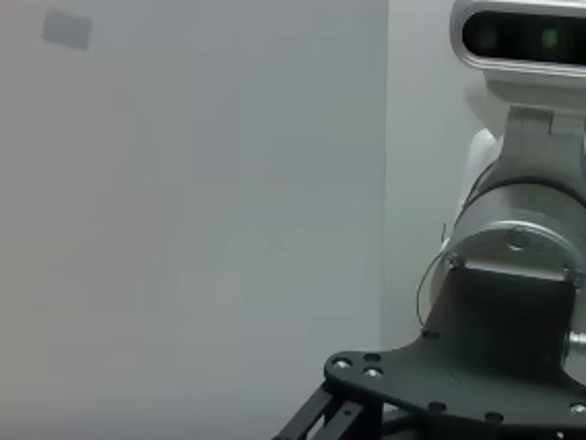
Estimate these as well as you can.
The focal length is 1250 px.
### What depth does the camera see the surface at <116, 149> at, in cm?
I'd say 81.5 centimetres.

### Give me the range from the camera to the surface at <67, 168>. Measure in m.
0.817 metres from the camera.

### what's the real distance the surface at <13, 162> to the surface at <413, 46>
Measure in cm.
Somewhere around 192.4 centimetres.

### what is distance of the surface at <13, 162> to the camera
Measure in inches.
32.2 inches from the camera.

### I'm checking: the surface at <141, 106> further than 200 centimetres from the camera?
no

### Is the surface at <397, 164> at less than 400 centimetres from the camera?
yes

